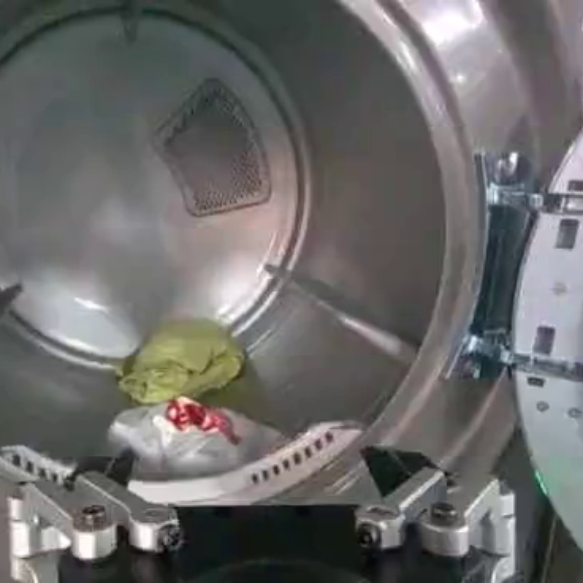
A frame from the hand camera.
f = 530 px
How far is the green cloth at pixel (189, 361) from me, looking through this camera, in inches? Round it. Just the number. Answer: 4
Depth of the perforated vent grille at pixel (209, 143) from the viewer, in inches? Round it. Just the number. Answer: 5
Say how far the perforated vent grille at pixel (209, 143) is from the green cloth at pixel (189, 361). (Unit: inches) Round it. Just the number. Answer: 2
